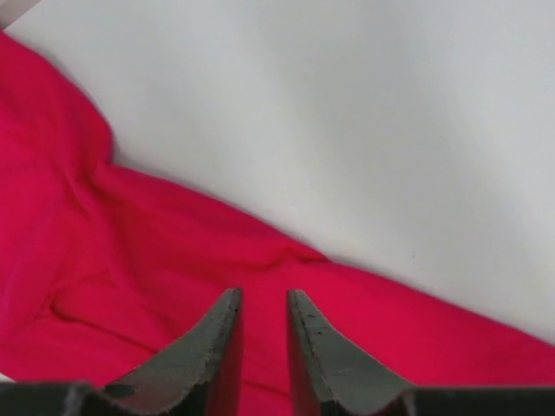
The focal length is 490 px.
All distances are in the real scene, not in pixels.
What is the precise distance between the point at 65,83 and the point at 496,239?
14.53 inches

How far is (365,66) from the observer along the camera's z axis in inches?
15.18

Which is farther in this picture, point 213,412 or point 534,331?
point 534,331

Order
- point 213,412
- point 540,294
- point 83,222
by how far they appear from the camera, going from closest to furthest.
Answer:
point 213,412
point 540,294
point 83,222

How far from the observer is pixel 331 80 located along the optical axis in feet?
1.28

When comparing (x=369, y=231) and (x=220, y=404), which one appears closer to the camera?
(x=220, y=404)

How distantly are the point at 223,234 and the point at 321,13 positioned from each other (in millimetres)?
189

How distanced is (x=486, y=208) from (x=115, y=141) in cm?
30.3

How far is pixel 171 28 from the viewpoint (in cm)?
40.9

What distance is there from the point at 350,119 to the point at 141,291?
8.64 inches

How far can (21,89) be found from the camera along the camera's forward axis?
1.352 feet

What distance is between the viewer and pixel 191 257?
39.7 cm

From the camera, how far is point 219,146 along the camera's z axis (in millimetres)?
402

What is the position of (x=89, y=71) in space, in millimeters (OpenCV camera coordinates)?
(-160, -115, 420)

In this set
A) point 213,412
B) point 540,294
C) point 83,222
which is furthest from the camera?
point 83,222

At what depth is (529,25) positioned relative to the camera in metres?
0.37

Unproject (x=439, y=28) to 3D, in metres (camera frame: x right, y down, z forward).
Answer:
(0.121, -0.134, 0.378)

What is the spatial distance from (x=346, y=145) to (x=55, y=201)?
0.25 m

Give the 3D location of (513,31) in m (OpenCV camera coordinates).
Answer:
(0.173, -0.129, 0.371)

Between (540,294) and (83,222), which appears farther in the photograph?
(83,222)

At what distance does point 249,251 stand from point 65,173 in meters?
0.17

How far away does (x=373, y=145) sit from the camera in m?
0.38

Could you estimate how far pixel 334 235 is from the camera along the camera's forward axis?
38.8 centimetres
